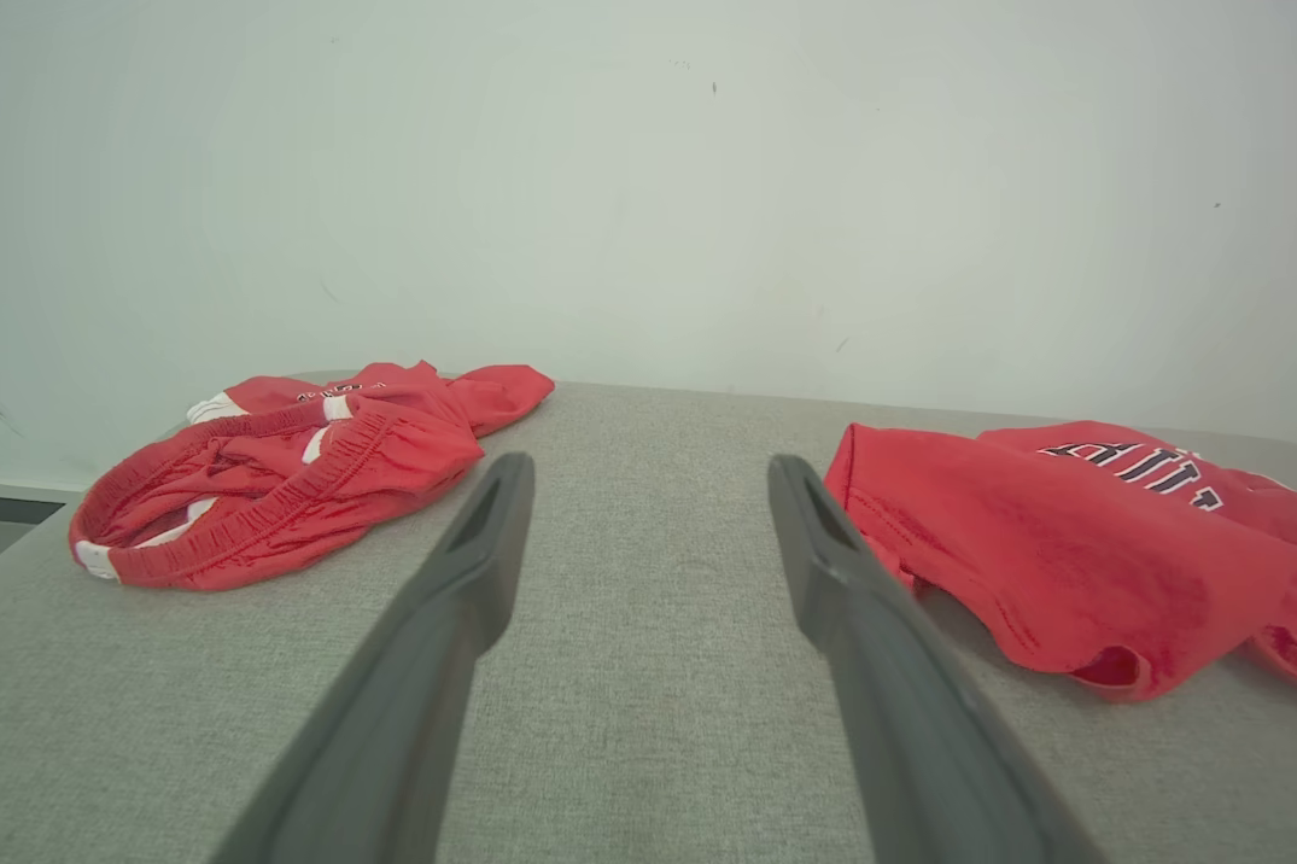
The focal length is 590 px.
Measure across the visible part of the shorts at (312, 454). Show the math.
Real size: about 26.3 cm
Opposite edges: (84, 569), (483, 369)
Size in pixels = sqrt((483 - 84)^2 + (569 - 369)^2) = 446 px
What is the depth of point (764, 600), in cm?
27.7
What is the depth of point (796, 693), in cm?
23.7
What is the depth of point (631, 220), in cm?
62.4
